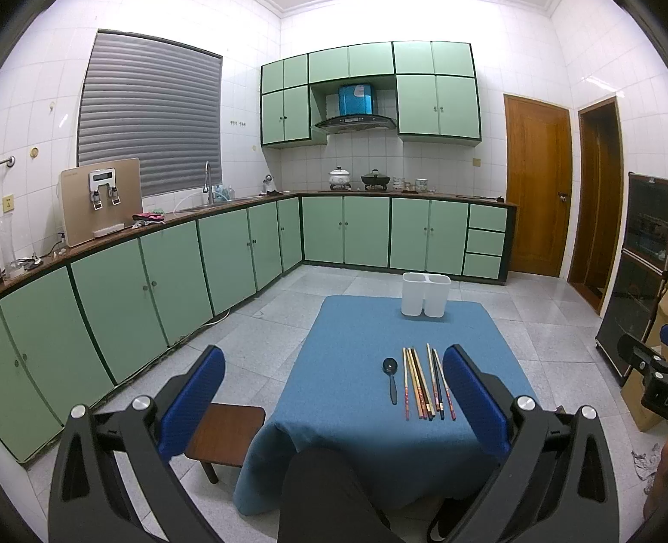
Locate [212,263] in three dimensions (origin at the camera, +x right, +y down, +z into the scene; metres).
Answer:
(-0.818, -0.054, 1.656)

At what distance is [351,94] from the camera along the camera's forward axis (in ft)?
7.647

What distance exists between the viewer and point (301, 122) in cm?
248.6

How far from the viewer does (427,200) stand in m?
2.234

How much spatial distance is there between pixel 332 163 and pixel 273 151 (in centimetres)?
75.6

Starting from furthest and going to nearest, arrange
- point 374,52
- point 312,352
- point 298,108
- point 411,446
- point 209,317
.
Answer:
point 298,108 > point 374,52 > point 209,317 > point 312,352 > point 411,446

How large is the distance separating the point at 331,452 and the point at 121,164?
5.597 ft

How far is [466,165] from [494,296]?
1.426m

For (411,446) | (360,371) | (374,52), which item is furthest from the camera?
(374,52)

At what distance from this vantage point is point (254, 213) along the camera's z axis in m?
2.012

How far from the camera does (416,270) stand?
8.190 ft

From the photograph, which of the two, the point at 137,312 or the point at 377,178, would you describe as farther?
the point at 377,178

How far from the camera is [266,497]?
42.0 cm

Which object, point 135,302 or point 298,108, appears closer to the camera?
point 135,302

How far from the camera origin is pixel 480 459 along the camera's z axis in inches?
14.22

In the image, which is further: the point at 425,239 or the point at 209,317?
the point at 425,239

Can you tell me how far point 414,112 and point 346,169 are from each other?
43.12 inches

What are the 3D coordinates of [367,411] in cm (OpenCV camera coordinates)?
(6.7, 27.7, 46.9)

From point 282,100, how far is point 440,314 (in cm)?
278.9

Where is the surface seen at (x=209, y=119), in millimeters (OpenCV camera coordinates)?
(-1156, -1415, 1954)

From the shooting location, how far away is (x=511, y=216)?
1.972 metres

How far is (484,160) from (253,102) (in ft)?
8.644

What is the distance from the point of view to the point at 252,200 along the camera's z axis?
2.018m
